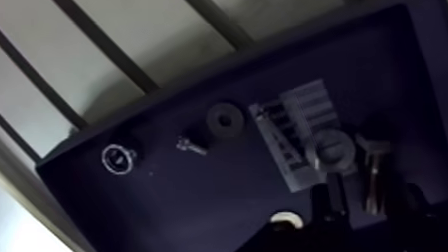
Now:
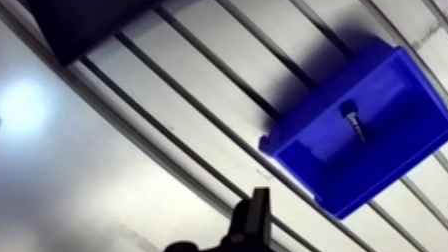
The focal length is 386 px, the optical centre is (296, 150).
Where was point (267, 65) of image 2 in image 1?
out of view
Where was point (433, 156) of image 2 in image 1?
out of view
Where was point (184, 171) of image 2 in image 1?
out of view
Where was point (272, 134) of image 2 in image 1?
out of view
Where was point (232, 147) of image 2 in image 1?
out of view
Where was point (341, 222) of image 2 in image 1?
out of view
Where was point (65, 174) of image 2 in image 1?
out of view
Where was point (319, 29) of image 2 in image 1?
out of view
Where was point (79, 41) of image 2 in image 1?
out of view
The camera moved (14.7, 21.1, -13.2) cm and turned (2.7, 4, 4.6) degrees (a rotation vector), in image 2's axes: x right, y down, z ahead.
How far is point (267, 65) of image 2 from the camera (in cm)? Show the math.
Same point in image 1: out of view, so can't triangulate
Depth by eye ≈ 38.2 cm
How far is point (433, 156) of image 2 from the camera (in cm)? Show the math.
Same point in image 1: out of view, so can't triangulate
Depth by eye ≈ 43.5 cm
